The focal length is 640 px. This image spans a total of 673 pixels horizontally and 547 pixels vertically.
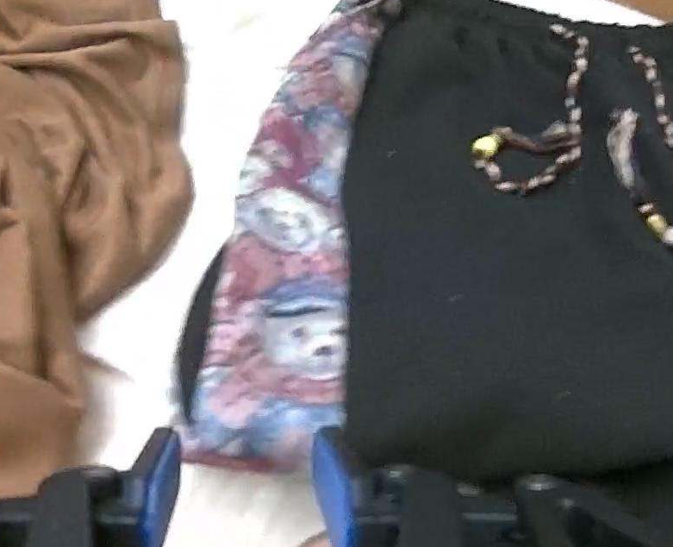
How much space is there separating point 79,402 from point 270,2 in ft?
0.966

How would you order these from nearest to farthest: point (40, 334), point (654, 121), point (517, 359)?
point (40, 334) → point (517, 359) → point (654, 121)

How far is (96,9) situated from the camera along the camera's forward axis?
0.332m

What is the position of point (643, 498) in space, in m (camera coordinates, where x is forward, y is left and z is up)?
(0.242, -0.135, -0.094)

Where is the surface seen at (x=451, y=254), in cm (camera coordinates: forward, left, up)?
(30.1, -5.5, 0.9)

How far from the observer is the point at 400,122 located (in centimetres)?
34.5

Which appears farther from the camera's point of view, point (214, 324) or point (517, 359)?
point (517, 359)

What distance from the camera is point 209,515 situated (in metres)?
0.223

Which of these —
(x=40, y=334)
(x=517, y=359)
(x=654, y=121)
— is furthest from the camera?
(x=654, y=121)

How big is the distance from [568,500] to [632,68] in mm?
374

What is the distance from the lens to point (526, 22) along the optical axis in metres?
0.399

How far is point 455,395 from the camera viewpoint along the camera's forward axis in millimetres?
222

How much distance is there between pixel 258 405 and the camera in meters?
0.202

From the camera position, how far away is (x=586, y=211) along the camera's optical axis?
1.091ft

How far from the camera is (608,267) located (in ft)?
1.019

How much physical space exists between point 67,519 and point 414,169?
277mm

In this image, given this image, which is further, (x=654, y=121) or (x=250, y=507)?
(x=654, y=121)

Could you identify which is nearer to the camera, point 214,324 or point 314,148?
point 214,324

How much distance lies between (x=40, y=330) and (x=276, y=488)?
106 millimetres

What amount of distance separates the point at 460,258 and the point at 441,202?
0.111 ft

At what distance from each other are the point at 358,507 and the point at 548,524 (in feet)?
0.099

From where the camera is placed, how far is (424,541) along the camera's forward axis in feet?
0.257

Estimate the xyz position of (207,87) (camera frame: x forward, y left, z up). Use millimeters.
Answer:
(341, 70, 104)
